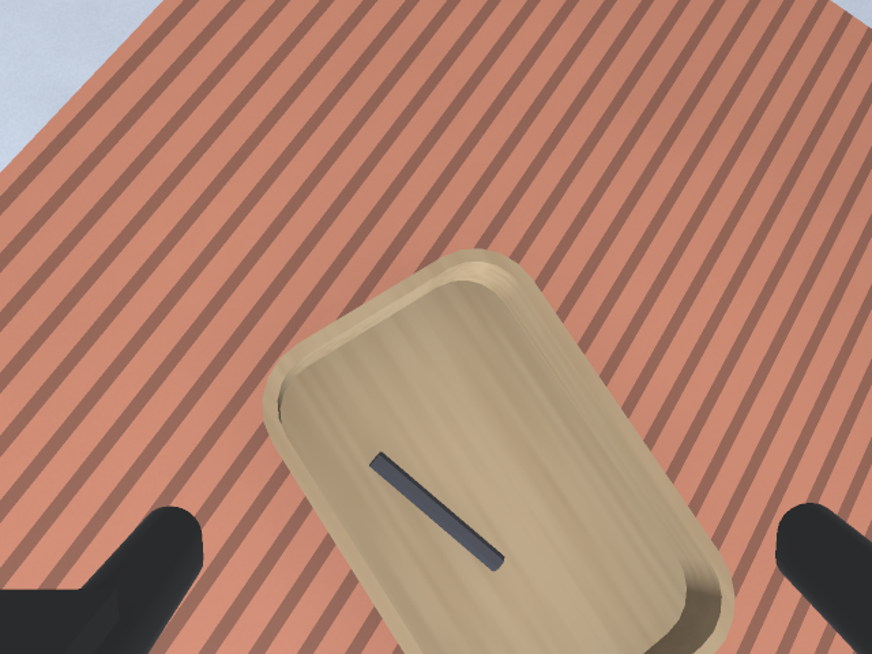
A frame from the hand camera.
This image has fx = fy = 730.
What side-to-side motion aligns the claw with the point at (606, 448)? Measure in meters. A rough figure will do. Right: 0.04 meters.
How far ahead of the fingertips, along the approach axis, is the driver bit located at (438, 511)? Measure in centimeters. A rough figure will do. 4 centimeters.
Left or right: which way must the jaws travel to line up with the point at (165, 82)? Left.
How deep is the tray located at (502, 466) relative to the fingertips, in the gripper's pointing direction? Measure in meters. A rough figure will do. 0.05 meters.
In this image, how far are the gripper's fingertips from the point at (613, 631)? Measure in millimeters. 72 millimeters.
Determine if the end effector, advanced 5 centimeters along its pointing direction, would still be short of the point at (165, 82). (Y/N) Y.
